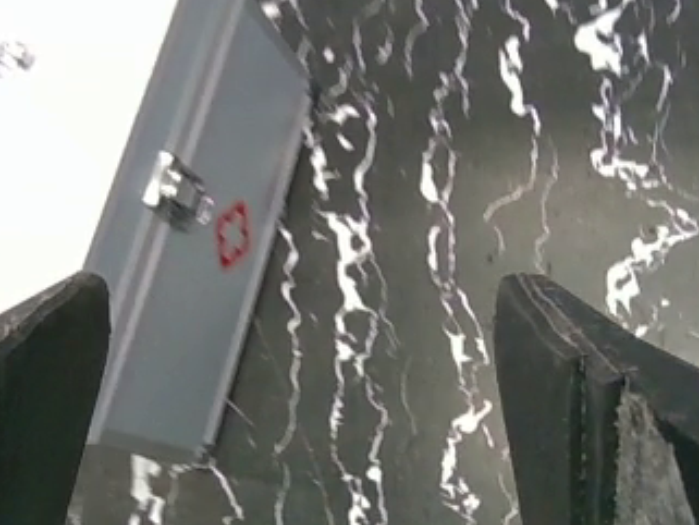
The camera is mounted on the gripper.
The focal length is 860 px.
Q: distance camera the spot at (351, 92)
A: 21.4 in
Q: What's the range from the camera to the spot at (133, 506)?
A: 19.8 in
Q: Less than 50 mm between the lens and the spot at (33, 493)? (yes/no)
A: No
